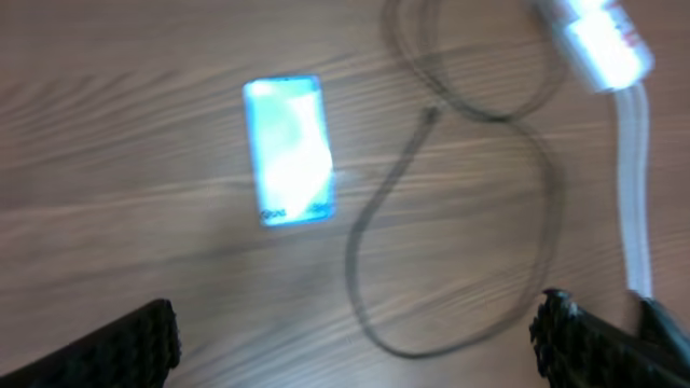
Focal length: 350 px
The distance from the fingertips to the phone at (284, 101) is 32.1 cm.
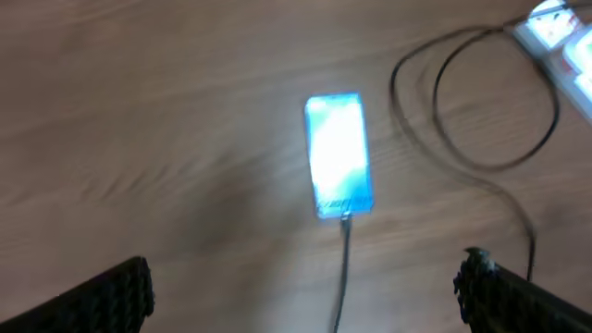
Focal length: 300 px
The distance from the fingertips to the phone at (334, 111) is 33.0 cm.
